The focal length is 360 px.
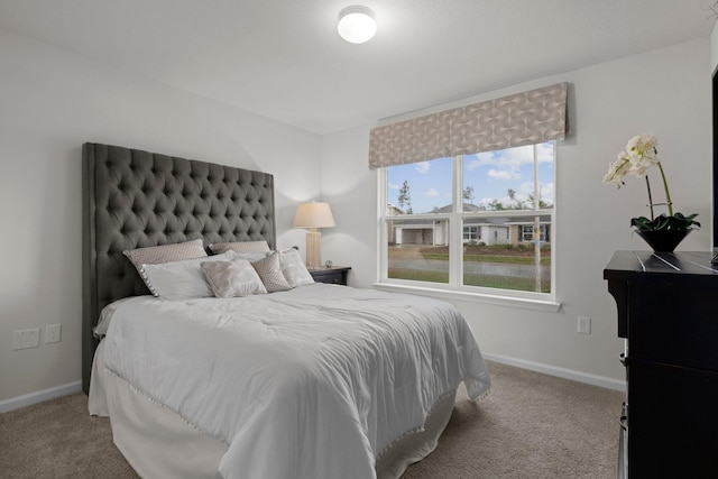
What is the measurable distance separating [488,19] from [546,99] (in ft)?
3.37

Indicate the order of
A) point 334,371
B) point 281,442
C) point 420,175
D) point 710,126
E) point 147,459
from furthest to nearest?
point 420,175 → point 710,126 → point 147,459 → point 334,371 → point 281,442

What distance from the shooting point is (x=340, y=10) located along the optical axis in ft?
6.56

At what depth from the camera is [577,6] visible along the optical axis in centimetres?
196

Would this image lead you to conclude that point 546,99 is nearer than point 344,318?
No

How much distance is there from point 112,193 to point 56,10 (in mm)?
1082

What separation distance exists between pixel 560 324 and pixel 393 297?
1494 millimetres

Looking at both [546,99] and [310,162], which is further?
[310,162]

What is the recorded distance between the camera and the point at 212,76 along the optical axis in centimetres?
283

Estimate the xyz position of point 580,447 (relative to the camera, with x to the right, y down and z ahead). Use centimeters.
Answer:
(116, 109, 188)

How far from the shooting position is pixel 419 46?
7.78 feet

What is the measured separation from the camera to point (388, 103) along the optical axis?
342 centimetres

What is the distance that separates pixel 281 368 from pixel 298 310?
797 millimetres

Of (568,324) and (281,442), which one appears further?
(568,324)

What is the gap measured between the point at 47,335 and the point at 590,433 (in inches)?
134

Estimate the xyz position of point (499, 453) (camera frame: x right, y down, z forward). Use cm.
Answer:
(71, 108, 181)

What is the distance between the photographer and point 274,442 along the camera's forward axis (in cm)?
108

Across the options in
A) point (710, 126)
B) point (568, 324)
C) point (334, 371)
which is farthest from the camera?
point (568, 324)

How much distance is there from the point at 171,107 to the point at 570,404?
3.73m

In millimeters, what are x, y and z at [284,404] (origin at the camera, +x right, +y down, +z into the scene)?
(-233, 516, 1121)

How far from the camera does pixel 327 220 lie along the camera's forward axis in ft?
12.7

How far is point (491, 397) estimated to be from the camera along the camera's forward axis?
2.45 metres

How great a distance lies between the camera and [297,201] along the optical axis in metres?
4.11
